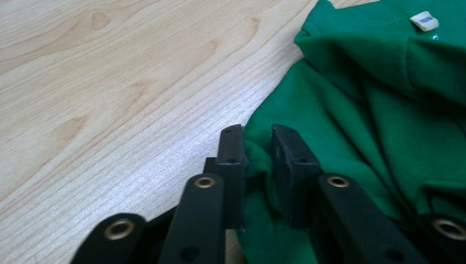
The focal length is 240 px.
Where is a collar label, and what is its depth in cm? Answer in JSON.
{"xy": [424, 20], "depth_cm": 13.9}
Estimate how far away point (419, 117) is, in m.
0.100
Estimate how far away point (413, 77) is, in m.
0.110
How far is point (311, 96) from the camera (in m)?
0.113
